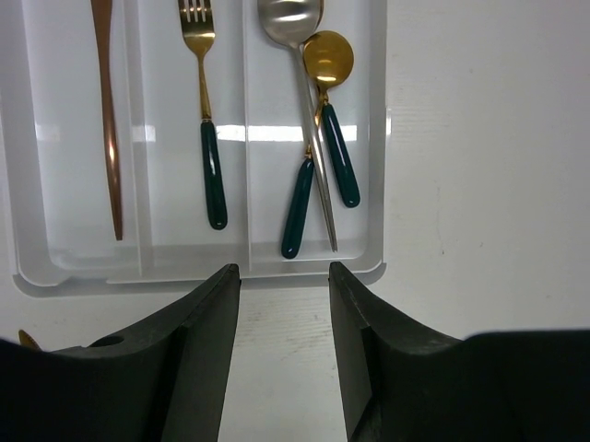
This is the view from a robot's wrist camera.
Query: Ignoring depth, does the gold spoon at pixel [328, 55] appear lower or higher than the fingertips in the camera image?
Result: Higher
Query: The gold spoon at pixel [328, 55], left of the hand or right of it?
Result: Right
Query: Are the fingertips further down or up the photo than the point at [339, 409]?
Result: Up
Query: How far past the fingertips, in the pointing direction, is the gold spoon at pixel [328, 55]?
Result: 7.8 inches
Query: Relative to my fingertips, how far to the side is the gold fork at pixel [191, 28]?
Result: Left: 2.8 inches
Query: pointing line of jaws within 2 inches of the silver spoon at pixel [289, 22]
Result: Yes
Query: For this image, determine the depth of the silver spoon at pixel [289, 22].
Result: 10.5 inches
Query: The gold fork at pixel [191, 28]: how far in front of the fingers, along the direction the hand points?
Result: 8.0 inches
